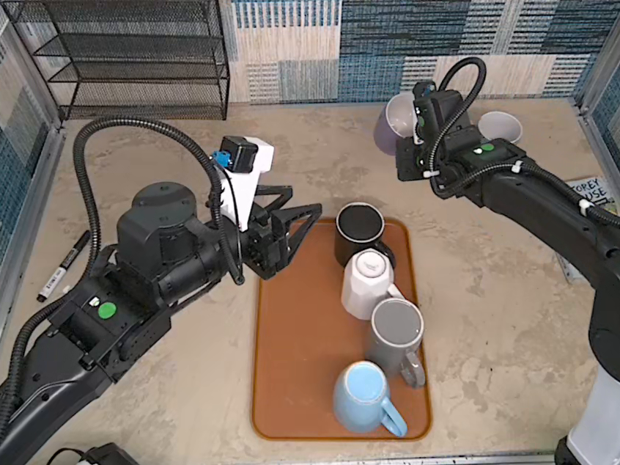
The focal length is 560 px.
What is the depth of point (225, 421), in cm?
82.3
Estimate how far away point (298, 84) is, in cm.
123.5
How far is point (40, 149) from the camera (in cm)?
122.6
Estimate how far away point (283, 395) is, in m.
0.842
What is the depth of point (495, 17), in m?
1.118
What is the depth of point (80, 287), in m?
0.506
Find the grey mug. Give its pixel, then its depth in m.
(397, 325), 0.793 m
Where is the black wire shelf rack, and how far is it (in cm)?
(91, 23), 110.6 cm
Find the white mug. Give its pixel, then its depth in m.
(368, 273), 0.848 m
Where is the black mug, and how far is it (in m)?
(359, 224), 0.922 m
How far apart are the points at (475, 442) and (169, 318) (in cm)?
53.9
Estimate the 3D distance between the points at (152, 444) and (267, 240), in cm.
45.5
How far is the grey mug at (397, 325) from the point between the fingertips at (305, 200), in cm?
26.7
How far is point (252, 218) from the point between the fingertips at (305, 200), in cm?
9.6
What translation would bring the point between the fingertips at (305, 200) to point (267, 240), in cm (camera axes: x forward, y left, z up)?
-9.4, 3.9, -3.3
